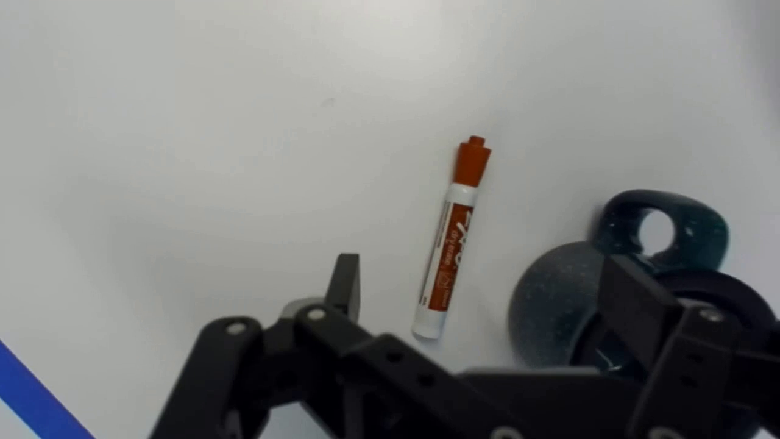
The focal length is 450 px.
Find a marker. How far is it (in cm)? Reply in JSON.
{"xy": [472, 151], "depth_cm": 25.6}
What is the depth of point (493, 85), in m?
0.263
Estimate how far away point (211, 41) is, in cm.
24.5
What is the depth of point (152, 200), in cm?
25.5
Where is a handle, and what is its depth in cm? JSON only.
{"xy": [699, 242], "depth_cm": 19.9}
